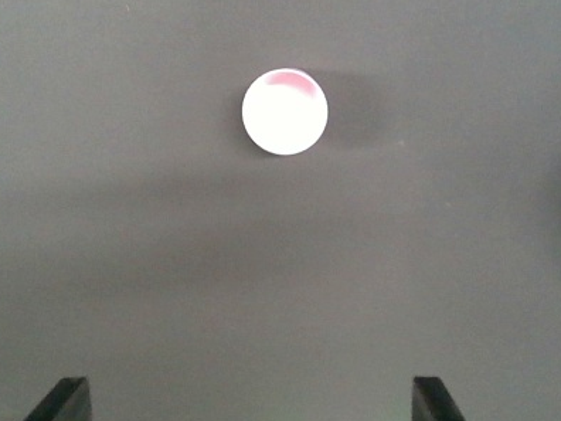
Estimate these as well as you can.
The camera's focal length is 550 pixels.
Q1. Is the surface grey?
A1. Yes, it's grey.

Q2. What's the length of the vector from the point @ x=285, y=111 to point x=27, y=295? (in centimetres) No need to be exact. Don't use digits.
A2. Forty centimetres.

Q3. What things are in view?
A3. A round white and pink object, a grey surface and two dark gripper fingertips.

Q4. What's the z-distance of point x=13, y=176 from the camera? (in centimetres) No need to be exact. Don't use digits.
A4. Sixty-two centimetres.

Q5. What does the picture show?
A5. A round white object with a pinkish patch sits on a plain grey surface, with two dark gripper tips at the bottom edge.

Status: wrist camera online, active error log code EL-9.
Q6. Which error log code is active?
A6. The active error log code is EL-9.

